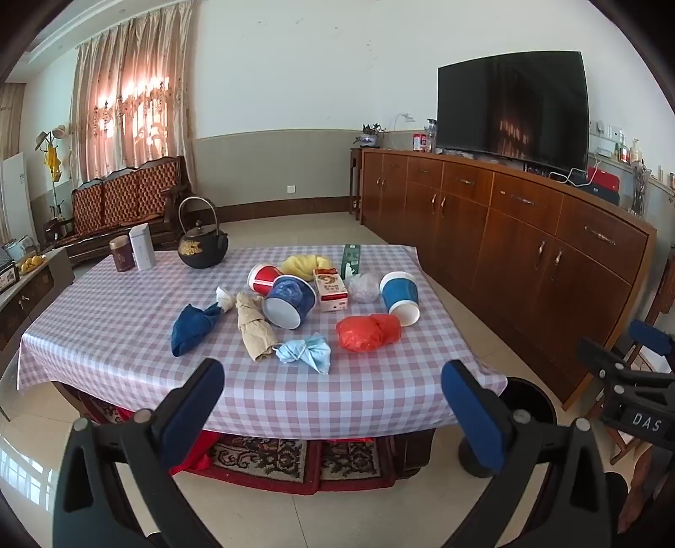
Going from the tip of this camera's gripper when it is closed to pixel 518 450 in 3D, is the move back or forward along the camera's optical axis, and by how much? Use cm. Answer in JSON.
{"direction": "back", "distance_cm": 8.2}

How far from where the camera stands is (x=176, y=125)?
6.383 feet

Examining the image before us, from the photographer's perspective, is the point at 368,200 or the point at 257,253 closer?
the point at 257,253

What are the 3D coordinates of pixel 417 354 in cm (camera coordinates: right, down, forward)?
(13.5, 10.3, 37.3)

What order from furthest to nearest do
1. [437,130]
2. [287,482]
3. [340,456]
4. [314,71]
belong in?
[314,71] → [437,130] → [340,456] → [287,482]

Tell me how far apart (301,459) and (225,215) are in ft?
8.757

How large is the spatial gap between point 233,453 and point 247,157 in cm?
267.2

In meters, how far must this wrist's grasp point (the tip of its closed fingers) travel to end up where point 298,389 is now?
0.220

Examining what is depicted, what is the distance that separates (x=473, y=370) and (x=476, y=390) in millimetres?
312

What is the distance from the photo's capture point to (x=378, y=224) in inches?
85.55

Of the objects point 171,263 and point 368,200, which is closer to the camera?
point 171,263

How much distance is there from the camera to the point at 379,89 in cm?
230.2

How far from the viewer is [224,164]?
92.75 inches

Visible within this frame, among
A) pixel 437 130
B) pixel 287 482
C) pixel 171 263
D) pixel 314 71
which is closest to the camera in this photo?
pixel 287 482

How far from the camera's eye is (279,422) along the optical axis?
1.080ft

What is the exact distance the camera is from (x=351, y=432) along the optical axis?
1.146ft

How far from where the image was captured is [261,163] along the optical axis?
2.465 metres

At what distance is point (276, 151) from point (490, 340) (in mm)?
2574

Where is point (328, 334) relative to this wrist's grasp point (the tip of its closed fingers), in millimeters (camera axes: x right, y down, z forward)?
(0, 43, 288)

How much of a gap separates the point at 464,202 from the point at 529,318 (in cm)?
66.2

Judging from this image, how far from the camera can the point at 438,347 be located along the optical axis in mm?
382

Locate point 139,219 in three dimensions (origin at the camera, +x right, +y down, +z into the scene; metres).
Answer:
(-1.649, -0.593, 1.748)

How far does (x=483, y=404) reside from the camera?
0.235ft

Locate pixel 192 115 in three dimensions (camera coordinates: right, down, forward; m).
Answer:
(-1.451, -1.828, 1.991)

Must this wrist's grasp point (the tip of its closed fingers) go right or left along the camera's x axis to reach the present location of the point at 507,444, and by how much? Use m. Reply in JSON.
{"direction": "right", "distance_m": 0.056}

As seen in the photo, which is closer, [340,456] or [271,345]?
[271,345]

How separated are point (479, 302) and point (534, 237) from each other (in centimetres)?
47.4
